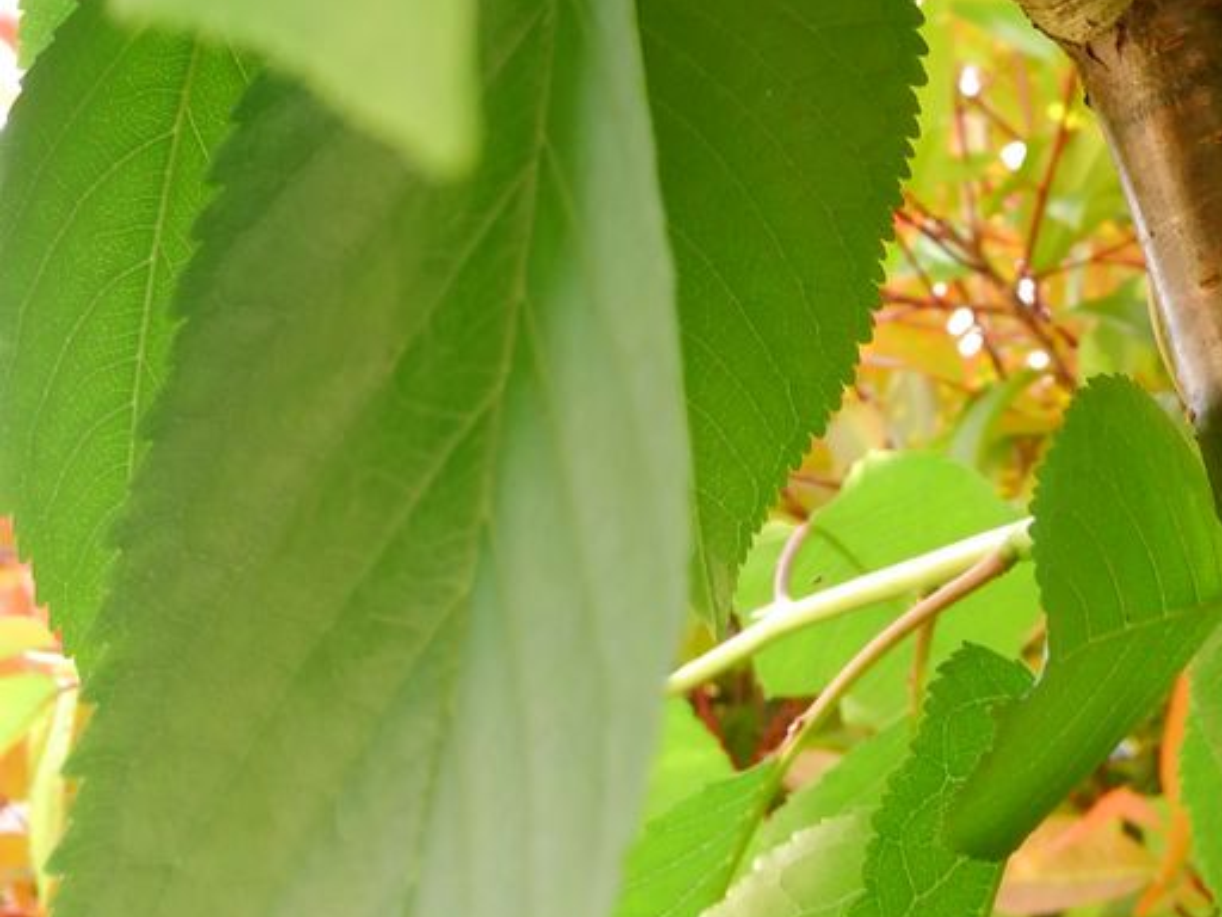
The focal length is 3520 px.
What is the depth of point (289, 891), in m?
0.24
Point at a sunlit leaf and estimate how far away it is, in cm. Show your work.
Pixel: (1106, 602)
Edge pixels: (1008, 848), (1156, 402)
Apparent size = √((1156 − 1008)² + (848 − 402)²) = 470 px
True size ≈ 4.3 cm
Distance = focal length × true size ÷ apparent size = 3520 × 4.3 ÷ 470 = 32.2 cm
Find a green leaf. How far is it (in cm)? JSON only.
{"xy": [760, 63], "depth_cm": 29.3}
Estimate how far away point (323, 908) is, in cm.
24.0
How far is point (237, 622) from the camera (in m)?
0.25
